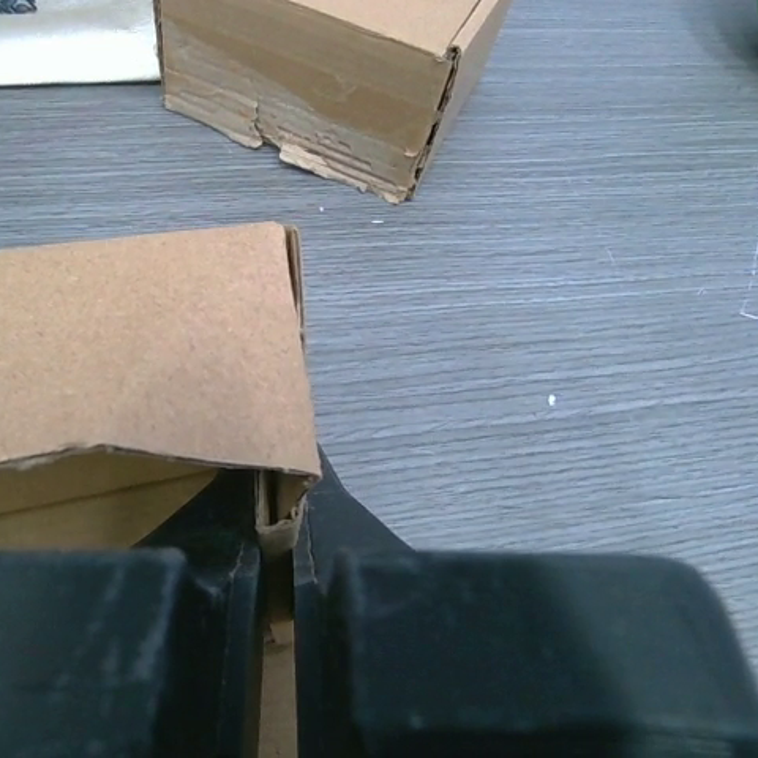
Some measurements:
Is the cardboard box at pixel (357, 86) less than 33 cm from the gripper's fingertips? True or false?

true

